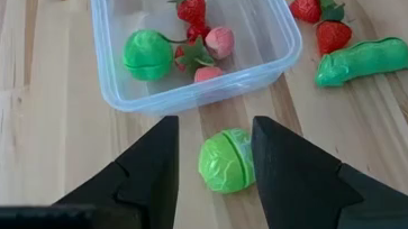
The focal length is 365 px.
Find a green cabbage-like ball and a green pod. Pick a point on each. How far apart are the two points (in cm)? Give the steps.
Green cabbage-like ball: at (222, 161), depth ≈ 29.1 cm
Green pod: at (366, 62), depth ≈ 32.2 cm
Gap in the image plane ≈ 15.3 cm
Depth gap = 32.2 − 29.1 = 3.1 cm
Distance = √(gap in the image plane² + depth gap²) = √(15.3² + 3.1²) = 15.6 cm
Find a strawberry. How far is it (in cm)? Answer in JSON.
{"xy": [189, 8], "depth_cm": 37.0}
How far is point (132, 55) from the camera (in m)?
0.353
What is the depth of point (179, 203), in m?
0.314
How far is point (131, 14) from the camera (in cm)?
43.3
